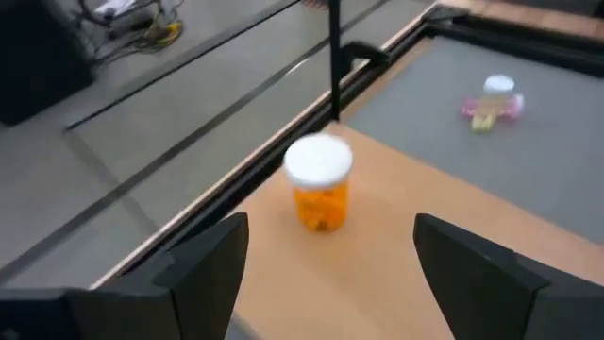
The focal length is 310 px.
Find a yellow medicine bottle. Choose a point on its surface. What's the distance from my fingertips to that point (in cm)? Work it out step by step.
Where the fingertips would meet: pixel (333, 226), depth ≈ 11.0 cm
Yellow medicine bottle: pixel (317, 161), depth ≈ 20.1 cm
Ahead = object depth - fingertip depth = 20.1 - 11.0 = 9.1 cm
Right of the fingertips ≈ -0.2 cm
Down from the fingertips ≈ -2.6 cm
Distance = √(ahead² + right² + down²) = √(9.1² + (-0.2)² + (-2.6)²) = 9.5 cm
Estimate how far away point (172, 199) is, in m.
1.482
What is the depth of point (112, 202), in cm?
150.9
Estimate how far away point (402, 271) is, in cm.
21.5
